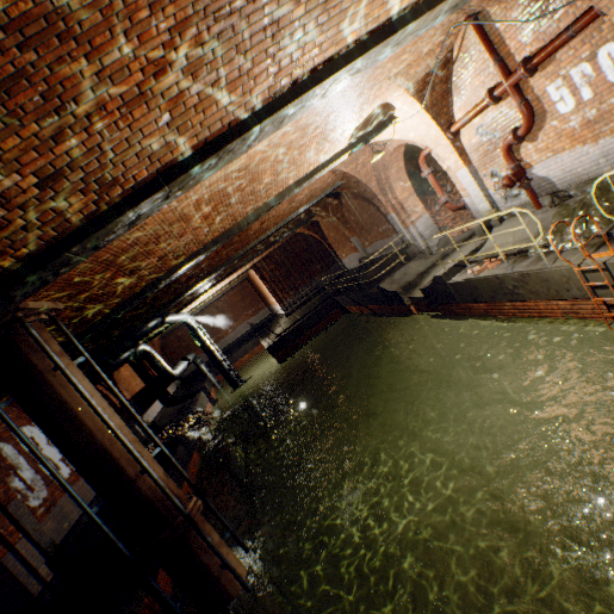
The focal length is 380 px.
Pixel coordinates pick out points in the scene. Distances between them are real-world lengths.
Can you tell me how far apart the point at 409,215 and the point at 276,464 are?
13955mm

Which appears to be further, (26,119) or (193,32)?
(193,32)

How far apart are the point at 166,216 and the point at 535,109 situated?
25.2 ft

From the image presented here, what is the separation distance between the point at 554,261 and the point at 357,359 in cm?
1627

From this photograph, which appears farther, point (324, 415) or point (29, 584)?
point (324, 415)

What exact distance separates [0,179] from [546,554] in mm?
10943

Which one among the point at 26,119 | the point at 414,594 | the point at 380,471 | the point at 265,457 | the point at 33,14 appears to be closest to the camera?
the point at 33,14

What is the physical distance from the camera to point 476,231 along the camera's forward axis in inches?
433

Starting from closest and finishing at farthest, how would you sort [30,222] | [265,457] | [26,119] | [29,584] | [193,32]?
1. [26,119]
2. [193,32]
3. [30,222]
4. [29,584]
5. [265,457]

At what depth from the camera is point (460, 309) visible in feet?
35.9

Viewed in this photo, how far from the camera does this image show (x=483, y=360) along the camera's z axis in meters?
11.7

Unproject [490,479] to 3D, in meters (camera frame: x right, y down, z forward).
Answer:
(5.06, 4.78, 10.40)

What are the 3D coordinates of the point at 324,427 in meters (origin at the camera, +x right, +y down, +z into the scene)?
(0.95, 6.49, 20.28)

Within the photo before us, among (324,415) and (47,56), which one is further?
(324,415)

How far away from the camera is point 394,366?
65.7 feet

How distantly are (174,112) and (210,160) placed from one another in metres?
0.76

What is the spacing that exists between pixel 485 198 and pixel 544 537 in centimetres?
832

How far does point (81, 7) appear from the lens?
2.34 meters

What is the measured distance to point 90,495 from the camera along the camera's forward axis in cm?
1137

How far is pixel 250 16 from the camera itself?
329 cm

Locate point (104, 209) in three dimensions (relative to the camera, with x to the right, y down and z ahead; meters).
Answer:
(-2.14, -1.03, 4.04)

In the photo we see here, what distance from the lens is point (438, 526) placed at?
10233 mm

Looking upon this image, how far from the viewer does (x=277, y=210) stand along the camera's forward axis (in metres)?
13.3
